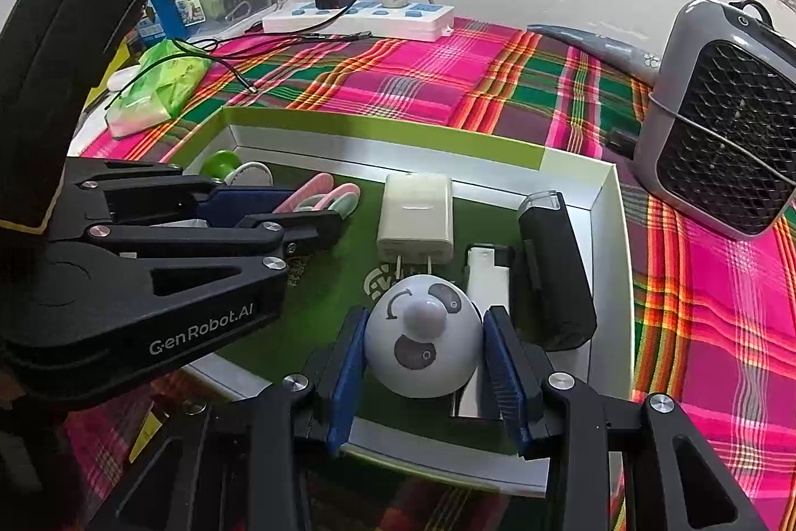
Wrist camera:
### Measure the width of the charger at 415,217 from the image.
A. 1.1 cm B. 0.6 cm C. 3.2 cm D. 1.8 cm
C

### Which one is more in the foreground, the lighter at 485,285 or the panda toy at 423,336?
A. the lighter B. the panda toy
B

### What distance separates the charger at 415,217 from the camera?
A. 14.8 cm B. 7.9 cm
A

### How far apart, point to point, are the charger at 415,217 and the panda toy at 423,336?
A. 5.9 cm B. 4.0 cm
A

